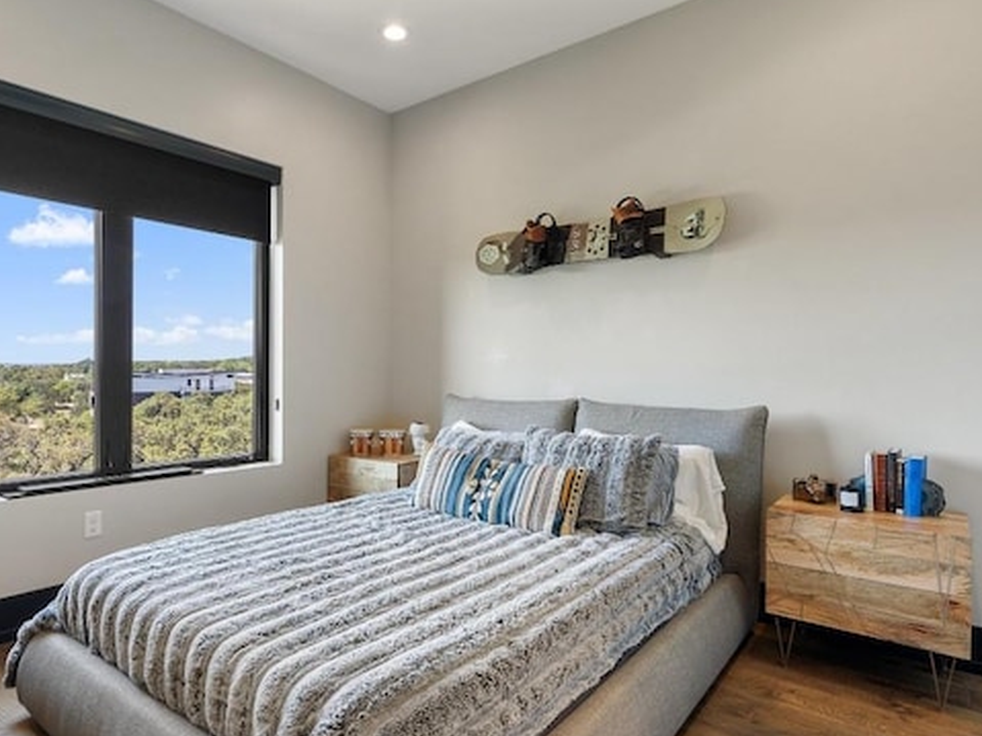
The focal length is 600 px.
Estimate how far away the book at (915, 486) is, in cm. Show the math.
Edges: (915, 455), (911, 518)
Actual size ~ 23.0 cm
Apparent size = sqrt((915 - 911)**2 + (518 - 455)**2) = 63 px
Depth = focal length * actual size / apparent size = 600 * 23.0 / 63 = 219.0 cm
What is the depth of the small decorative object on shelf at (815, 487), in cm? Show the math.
Edges: (792, 486), (838, 492)
Actual size ~ 18.9 cm
Apparent size = sqrt((838 - 792)**2 + (492 - 486)**2) = 46 px
Depth = focal length * actual size / apparent size = 600 * 18.9 / 46 = 246.5 cm
